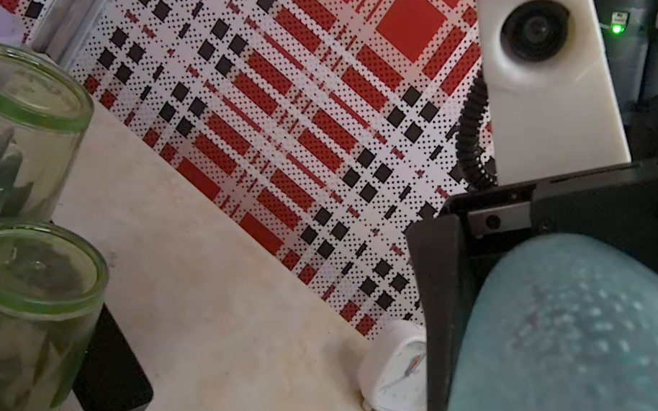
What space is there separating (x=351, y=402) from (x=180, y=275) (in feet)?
0.705

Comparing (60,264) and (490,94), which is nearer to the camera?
(490,94)

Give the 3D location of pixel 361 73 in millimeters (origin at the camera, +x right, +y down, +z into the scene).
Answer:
(49, -166, 659)

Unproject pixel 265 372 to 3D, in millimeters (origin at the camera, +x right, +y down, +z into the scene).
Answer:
(-54, 149, 489)

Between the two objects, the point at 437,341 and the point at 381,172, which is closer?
the point at 437,341

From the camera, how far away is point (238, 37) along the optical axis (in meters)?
0.707

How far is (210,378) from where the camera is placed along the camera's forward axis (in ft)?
1.469

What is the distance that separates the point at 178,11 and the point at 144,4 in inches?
1.98

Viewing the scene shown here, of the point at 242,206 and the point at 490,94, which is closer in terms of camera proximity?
the point at 490,94

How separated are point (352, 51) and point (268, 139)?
165 millimetres

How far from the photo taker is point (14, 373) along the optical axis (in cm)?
27.4

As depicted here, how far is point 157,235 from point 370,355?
256 mm

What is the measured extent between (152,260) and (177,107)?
0.949 ft

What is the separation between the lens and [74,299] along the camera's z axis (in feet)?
0.905

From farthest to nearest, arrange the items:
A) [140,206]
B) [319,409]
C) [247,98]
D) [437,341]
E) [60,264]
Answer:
[247,98] > [140,206] > [319,409] > [60,264] > [437,341]

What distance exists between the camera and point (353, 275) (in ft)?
2.322

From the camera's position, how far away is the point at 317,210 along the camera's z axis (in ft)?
2.331

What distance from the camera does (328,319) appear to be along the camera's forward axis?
62.5 centimetres

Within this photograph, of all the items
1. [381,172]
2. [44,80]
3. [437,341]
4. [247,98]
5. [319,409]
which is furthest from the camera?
[247,98]

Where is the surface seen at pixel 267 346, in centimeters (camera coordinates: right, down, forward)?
(-5.6, 13.4, 52.1)

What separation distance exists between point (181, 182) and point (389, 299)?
31.2 cm

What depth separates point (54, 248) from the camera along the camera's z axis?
0.294m

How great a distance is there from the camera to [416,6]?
621 mm
